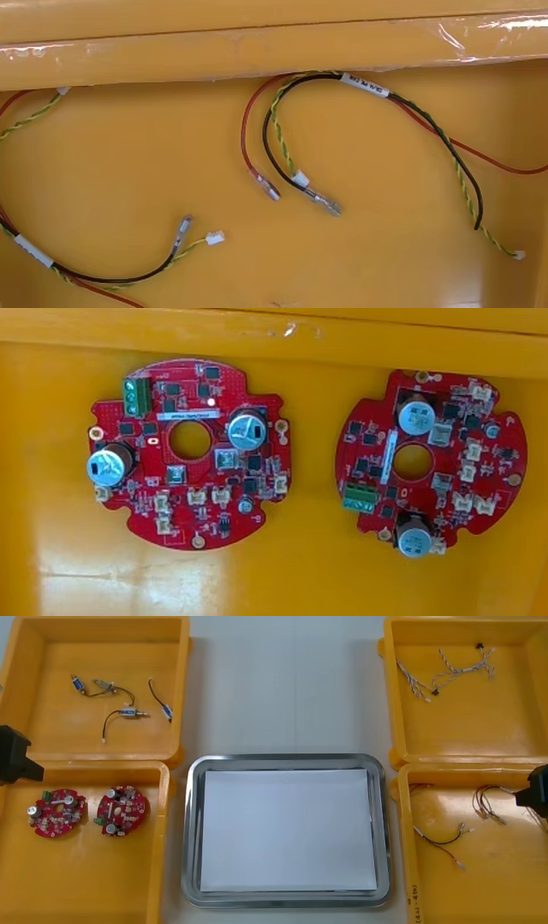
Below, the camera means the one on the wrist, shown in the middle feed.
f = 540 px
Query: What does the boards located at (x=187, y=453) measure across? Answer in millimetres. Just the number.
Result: 87
